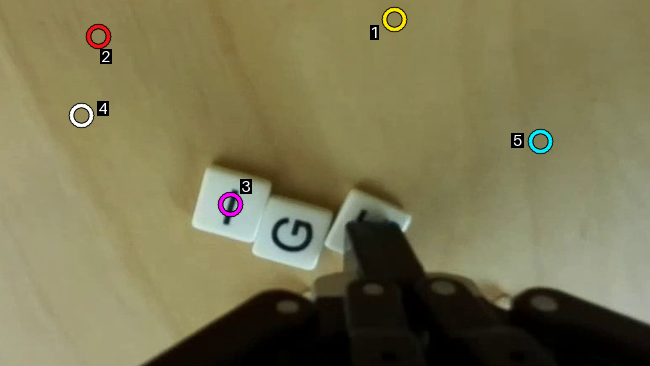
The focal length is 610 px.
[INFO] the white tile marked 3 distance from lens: 16.8 centimeters
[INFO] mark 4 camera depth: 16.2 centimeters
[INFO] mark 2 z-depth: 15.6 centimeters
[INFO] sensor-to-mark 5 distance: 17.2 centimeters
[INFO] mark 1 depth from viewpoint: 15.9 centimeters
